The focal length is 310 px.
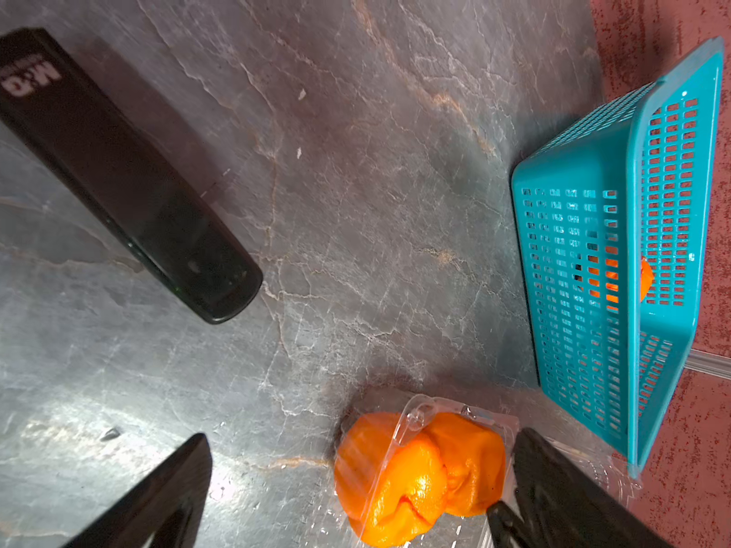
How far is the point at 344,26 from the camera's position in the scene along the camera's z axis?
0.583 ft

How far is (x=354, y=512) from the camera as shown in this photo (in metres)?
0.184

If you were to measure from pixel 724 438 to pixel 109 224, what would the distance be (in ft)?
3.370

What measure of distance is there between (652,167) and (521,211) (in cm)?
22.2

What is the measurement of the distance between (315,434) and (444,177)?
0.201 metres

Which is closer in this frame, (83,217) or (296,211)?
(83,217)

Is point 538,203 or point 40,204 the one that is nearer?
point 40,204

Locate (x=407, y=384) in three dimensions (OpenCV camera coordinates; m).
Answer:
(0.034, 0.084, 0.251)

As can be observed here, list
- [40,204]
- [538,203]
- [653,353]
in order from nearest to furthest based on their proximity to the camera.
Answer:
1. [40,204]
2. [538,203]
3. [653,353]

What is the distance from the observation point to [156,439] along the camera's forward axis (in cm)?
14.8

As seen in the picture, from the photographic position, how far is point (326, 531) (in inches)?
8.66

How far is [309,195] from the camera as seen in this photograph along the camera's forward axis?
7.03 inches

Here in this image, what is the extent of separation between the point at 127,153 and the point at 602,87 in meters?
0.526

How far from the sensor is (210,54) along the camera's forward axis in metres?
0.140

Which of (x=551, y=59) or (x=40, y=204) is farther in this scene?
(x=551, y=59)

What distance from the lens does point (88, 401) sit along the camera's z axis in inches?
5.16

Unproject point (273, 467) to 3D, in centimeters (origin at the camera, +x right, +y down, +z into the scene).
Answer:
(-5.6, 11.1, 18.8)

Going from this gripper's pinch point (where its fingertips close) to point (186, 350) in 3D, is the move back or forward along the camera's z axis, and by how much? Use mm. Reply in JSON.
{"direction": "forward", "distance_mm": 55}

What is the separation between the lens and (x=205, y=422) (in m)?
0.161

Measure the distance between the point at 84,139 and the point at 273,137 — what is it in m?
0.084

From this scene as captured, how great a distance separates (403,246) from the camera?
0.228 metres

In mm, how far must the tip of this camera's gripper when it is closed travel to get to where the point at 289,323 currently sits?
100

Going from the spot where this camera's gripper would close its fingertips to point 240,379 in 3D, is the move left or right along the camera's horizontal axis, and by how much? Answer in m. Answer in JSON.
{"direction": "left", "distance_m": 0.068}

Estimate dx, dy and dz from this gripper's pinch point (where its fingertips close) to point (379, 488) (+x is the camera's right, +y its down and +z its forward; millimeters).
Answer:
(9, 68, 86)

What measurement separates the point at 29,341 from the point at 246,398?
0.305 ft

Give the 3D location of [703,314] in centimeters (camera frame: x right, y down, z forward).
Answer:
(67.8, 7.6, 62.1)

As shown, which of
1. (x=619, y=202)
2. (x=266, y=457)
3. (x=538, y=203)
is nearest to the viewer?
(x=266, y=457)
